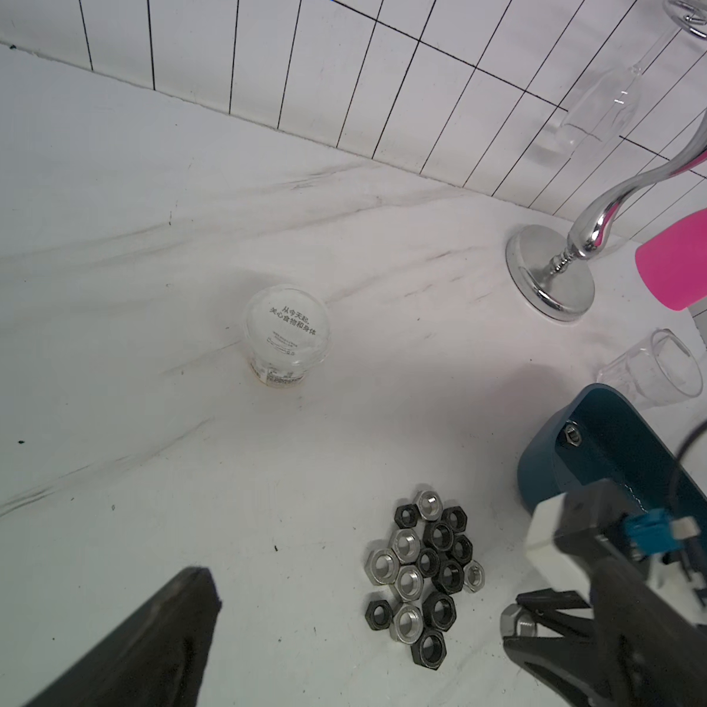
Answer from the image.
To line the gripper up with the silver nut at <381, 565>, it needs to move 0.8 cm left.
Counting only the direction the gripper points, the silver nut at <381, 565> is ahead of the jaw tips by 15.0 cm.
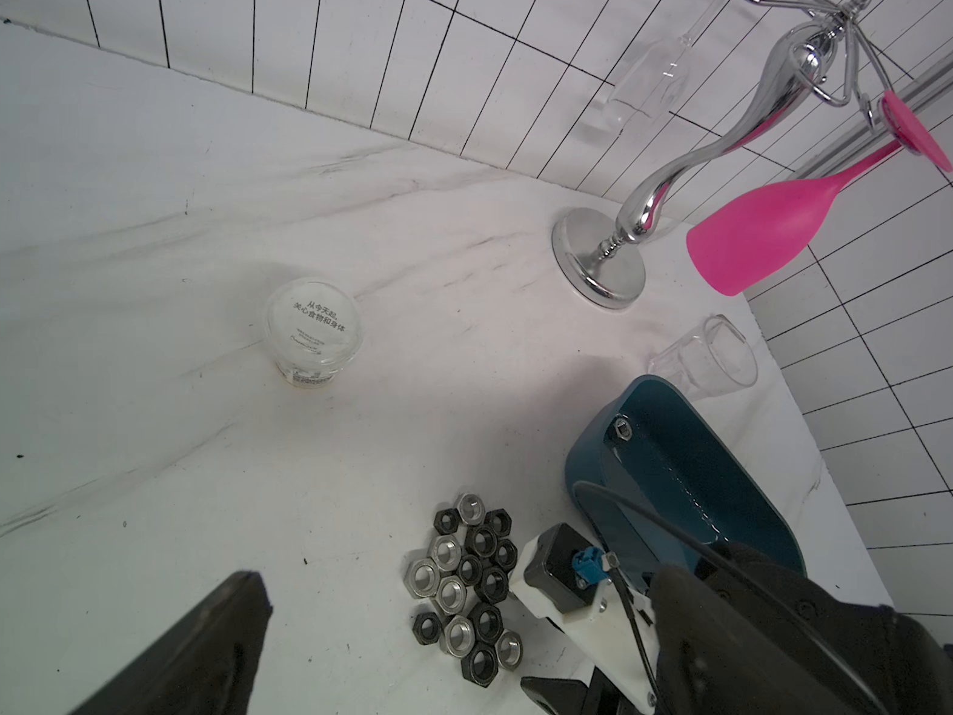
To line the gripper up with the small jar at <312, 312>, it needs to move 9.7 cm left.
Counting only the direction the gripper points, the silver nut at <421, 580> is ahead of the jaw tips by 13.9 cm.
